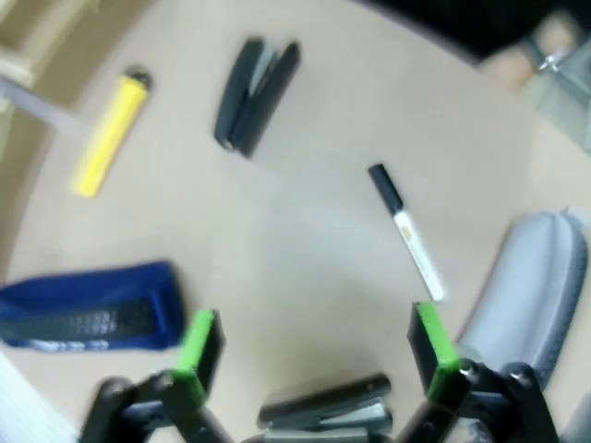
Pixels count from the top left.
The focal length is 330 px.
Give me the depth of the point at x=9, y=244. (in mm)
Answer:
It's about 298 millimeters away.
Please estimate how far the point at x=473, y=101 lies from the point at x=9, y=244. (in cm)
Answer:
Looks like 56.0 centimeters.
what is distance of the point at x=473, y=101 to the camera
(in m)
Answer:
It's about 0.314 meters away.
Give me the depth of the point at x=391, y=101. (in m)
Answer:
0.315 meters, roughly.
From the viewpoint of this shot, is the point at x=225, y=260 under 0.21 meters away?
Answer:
no
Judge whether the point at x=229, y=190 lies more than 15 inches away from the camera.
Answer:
no
